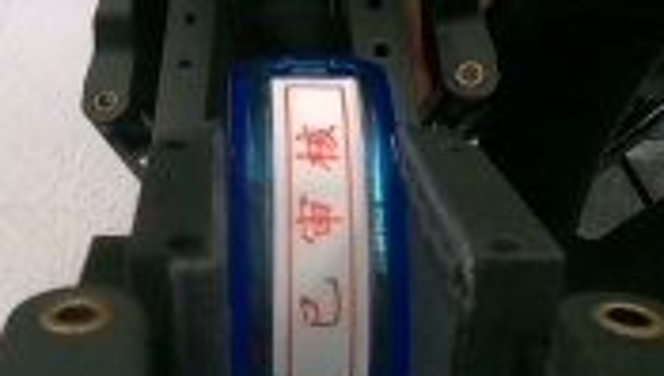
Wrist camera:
Input: For this photo, is the surface at (108, 70) or the surface at (457, 279) closer to the camera?
Output: the surface at (457, 279)
Input: In this image, which is closer: the surface at (491, 244) or the surface at (111, 191)?
Output: the surface at (491, 244)
Input: I need the actual distance from the surface at (491, 244) to the surface at (108, 70), not the on-screen one. Report lengths in cm.
Output: approximately 11.2 centimetres
Input: What's the distance from my viewpoint to the surface at (142, 339) in cm?
Output: approximately 7.5 centimetres
Input: distance the surface at (142, 339) and the surface at (73, 222)
Report lengths in cm.
Output: approximately 26.2 centimetres
Input: Estimate the camera's range to the surface at (195, 100). Report lengths in cm.
Output: approximately 16.6 centimetres
Input: Camera-to-surface at (73, 222) range in cm?
Output: approximately 32.3 centimetres
